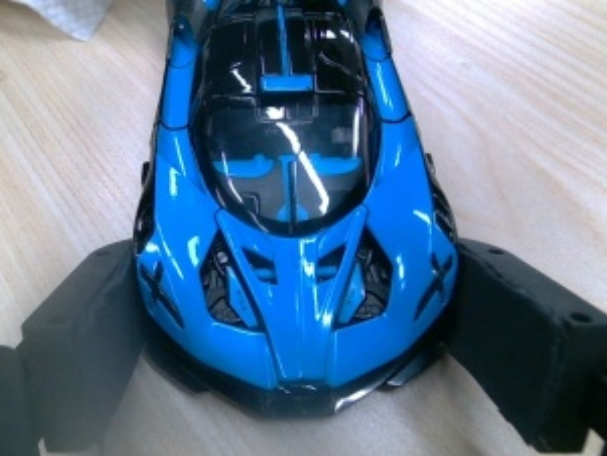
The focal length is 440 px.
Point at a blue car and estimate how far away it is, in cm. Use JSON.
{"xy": [297, 257], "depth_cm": 7.9}
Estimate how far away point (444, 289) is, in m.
0.08
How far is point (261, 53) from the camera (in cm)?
9.1
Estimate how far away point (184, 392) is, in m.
0.10
